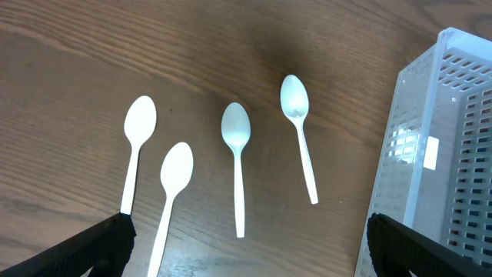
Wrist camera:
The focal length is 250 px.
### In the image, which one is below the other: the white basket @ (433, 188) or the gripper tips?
The gripper tips.

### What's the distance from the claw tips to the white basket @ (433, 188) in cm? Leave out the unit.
34.9

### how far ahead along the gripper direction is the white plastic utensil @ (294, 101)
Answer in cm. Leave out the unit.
24.7

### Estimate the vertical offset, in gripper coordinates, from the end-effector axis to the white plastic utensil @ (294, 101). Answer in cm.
down: 2.8

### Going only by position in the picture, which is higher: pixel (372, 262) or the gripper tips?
The gripper tips.

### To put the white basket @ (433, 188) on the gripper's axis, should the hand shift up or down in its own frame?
down

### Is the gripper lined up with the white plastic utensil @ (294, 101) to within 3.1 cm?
No.

